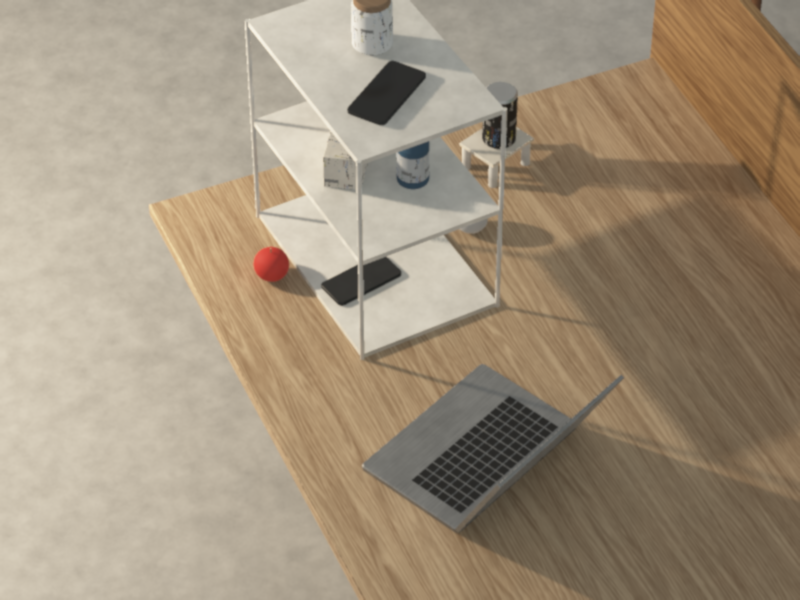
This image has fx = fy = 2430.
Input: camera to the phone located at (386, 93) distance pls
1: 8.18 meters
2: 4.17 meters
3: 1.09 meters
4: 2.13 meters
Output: 2
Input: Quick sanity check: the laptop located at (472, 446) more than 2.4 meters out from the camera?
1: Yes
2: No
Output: 1
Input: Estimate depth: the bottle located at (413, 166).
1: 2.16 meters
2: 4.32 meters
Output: 2
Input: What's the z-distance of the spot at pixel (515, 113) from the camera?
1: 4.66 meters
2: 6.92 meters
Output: 1
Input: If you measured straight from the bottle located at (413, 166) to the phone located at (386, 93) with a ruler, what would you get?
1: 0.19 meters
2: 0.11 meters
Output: 1
